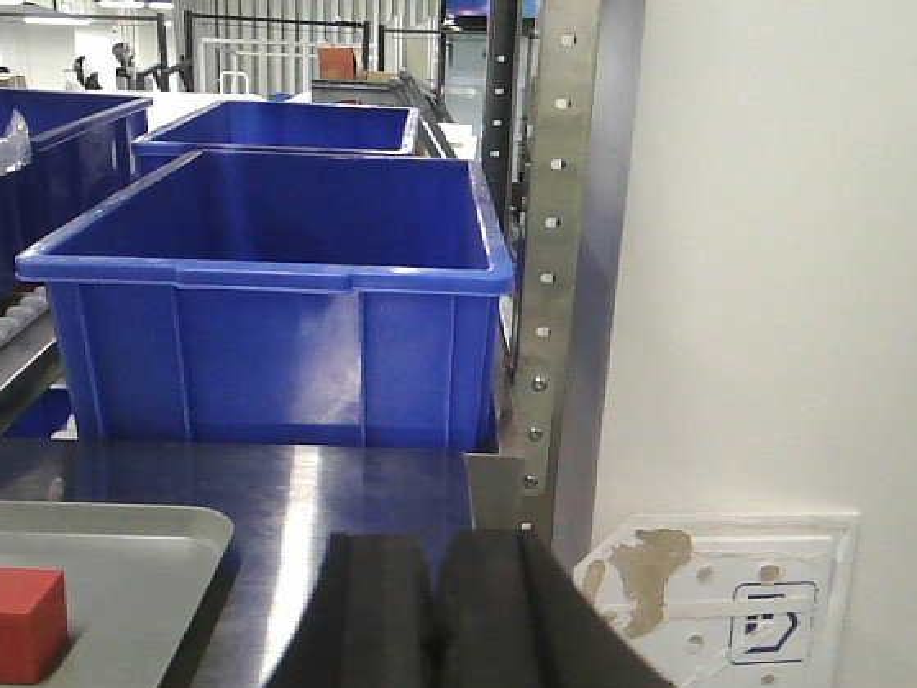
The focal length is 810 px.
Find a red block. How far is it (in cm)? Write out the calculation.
Pixel: (9, 616)
Edges: (5, 568), (5, 683)
Size in the image = 683 - 568 = 115 px
True size ≈ 4.7 cm
Depth = focal length * true size / size in the image = 810 * 4.7 / 115 = 33.1 cm
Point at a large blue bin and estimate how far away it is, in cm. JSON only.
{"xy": [81, 132], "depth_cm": 112.7}
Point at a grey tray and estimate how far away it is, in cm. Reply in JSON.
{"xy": [140, 565], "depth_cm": 43.0}
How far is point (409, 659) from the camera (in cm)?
8.4
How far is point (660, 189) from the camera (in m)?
0.771
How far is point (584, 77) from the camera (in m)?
0.636
